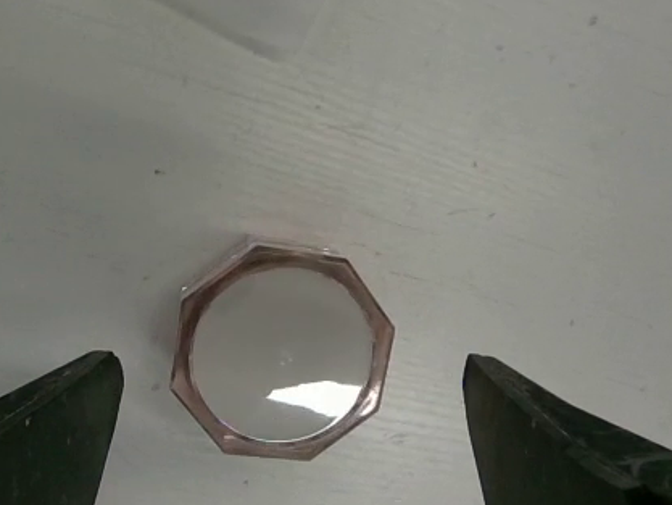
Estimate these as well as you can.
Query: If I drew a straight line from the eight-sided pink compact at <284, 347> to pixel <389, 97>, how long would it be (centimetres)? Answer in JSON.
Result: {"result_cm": 8.7}
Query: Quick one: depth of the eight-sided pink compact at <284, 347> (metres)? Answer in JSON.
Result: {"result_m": 0.184}
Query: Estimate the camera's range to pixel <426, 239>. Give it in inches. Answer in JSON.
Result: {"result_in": 8.6}
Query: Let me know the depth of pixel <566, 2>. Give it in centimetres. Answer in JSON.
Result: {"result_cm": 21.6}
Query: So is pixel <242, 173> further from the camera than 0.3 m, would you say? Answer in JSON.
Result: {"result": false}
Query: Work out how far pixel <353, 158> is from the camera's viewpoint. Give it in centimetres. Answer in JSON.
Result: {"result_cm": 20.8}
